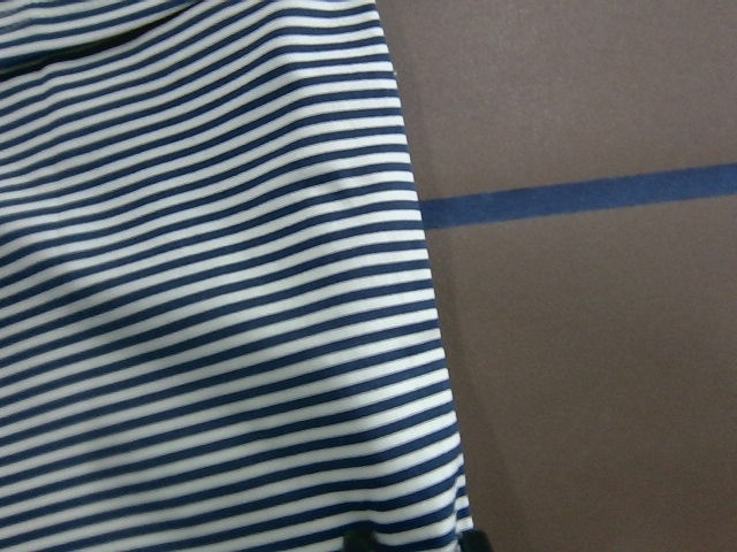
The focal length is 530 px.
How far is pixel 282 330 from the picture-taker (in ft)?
0.513

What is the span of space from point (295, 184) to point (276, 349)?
0.170ft

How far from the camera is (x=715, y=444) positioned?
0.157 metres

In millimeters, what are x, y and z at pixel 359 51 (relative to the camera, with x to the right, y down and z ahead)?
(-3, -75, 179)

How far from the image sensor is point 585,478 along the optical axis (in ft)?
0.520

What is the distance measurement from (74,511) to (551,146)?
0.604 feet

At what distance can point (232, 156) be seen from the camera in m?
0.175

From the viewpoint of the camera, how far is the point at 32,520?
0.157 m

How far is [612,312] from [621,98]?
70mm

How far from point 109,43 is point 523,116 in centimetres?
14.5

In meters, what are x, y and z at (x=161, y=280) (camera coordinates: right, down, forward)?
(-0.064, 0.002, 0.165)

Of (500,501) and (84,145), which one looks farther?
(84,145)

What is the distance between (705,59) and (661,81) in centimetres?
1.6

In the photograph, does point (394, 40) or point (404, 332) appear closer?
point (404, 332)

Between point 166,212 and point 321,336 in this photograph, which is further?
point 166,212

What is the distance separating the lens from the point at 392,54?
0.182 metres

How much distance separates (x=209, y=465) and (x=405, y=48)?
0.485 feet

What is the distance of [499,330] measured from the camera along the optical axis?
0.166 metres

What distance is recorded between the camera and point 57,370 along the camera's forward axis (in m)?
0.165

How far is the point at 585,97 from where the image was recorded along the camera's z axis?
174 millimetres

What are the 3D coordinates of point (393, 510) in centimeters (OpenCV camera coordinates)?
(0.6, 6.4, 14.5)
